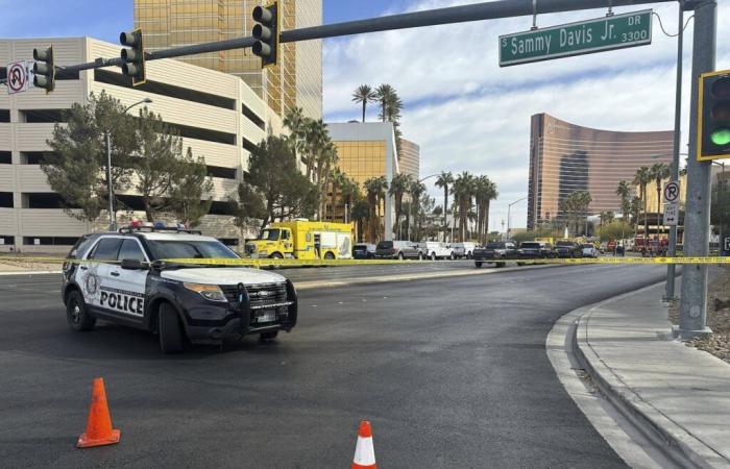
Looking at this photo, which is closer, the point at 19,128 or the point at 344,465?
the point at 344,465

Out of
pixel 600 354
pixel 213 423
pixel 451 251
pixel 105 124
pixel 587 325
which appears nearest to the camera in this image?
pixel 213 423

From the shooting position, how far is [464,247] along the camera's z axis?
60.2 meters

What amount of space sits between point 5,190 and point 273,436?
4871cm

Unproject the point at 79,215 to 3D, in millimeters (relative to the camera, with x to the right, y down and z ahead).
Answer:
(-21271, -1439, 38312)

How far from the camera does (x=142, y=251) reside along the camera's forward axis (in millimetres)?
8148

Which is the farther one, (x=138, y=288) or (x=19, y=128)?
(x=19, y=128)

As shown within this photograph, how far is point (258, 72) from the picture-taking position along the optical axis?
225 ft

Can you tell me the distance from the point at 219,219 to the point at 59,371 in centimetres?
4715

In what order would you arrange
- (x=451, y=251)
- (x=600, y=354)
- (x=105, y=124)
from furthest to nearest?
(x=451, y=251), (x=105, y=124), (x=600, y=354)

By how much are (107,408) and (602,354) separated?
6.38 metres

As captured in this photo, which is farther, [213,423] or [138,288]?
[138,288]

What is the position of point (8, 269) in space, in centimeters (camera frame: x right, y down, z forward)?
(-1985, 195, 2864)

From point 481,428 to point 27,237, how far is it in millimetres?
48942

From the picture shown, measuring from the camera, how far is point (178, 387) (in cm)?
582

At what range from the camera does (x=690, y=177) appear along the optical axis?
8.41 metres

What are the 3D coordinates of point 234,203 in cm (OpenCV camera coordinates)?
(-1248, -293, 4900)

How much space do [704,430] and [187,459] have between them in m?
4.35

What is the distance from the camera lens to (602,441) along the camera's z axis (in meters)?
4.51

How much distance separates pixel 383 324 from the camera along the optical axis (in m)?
10.2

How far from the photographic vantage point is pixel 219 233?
172ft

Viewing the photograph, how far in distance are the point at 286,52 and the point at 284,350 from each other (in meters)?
77.3

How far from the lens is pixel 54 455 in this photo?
4016 millimetres
